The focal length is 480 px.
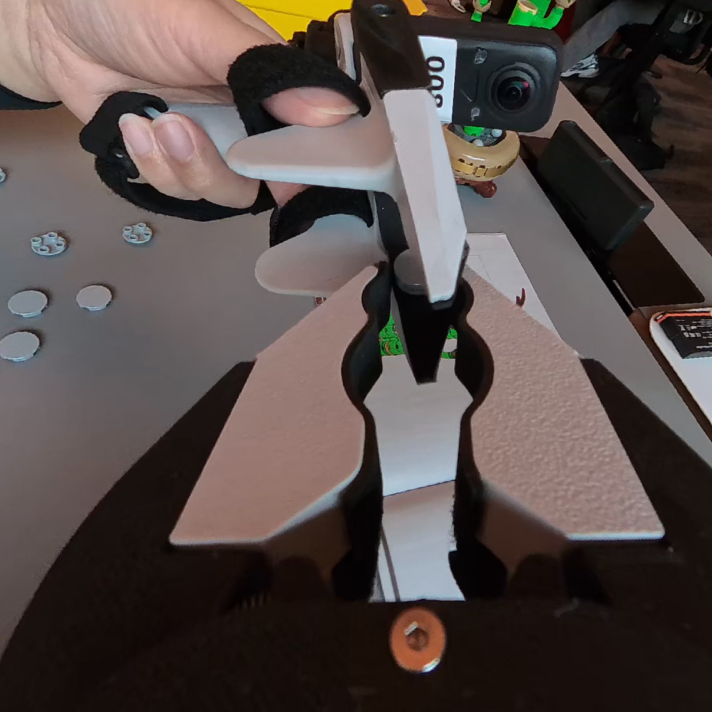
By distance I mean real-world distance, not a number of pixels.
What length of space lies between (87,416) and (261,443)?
0.199 meters

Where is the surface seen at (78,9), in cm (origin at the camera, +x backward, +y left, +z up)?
(-15.7, 8.8, 11.3)

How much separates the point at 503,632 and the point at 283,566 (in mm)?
28

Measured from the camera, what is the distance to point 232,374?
9.8 centimetres

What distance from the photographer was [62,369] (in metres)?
0.259

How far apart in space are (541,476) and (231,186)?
163mm

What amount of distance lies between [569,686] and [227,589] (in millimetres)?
40

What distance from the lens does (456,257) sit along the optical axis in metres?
0.111

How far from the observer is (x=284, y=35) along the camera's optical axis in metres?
0.382

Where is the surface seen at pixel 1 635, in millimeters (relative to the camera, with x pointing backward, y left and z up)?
(-203, 123, -97)

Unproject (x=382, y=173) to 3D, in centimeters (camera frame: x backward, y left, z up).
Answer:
(-12.1, -0.8, 4.9)

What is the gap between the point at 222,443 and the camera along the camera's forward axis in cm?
8.4

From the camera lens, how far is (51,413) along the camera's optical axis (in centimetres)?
24.7

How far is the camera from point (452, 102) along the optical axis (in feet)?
0.699

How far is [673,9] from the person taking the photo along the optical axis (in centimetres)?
169.1

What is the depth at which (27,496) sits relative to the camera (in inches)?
8.97
